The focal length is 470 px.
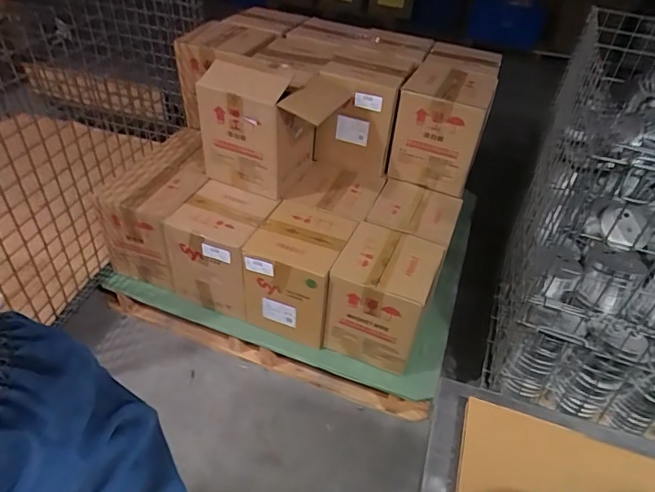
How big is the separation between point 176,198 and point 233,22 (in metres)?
0.637

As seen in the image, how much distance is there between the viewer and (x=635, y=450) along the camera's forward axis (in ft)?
1.539

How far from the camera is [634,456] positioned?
1.474 feet

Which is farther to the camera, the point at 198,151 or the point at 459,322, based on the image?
the point at 459,322

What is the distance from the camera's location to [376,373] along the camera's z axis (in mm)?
1171

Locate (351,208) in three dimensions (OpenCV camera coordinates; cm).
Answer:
(6.5, -9.7, 123.3)

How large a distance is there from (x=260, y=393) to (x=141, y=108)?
3.800 ft

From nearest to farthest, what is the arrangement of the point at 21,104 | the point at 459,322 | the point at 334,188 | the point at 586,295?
the point at 586,295 < the point at 334,188 < the point at 459,322 < the point at 21,104

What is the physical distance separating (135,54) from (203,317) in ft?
3.188

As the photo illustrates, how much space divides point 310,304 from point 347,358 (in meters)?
0.181

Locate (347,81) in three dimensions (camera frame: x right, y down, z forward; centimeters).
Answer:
(5.1, -42.7, 121.9)

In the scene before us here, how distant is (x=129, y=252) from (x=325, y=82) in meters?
0.684

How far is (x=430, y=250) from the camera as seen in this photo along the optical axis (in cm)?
115.1

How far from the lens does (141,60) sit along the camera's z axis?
1.639m

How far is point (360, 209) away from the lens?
1.232m

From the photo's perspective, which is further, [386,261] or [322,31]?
[322,31]

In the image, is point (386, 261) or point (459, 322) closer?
point (386, 261)

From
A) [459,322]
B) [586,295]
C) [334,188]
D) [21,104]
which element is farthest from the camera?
[21,104]

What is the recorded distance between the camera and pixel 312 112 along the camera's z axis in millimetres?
1082

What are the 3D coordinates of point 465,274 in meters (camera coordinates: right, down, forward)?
(0.502, 0.102, 1.693)

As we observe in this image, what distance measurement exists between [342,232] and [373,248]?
0.090 m

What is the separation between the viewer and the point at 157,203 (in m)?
1.201

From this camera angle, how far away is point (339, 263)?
109.7 cm
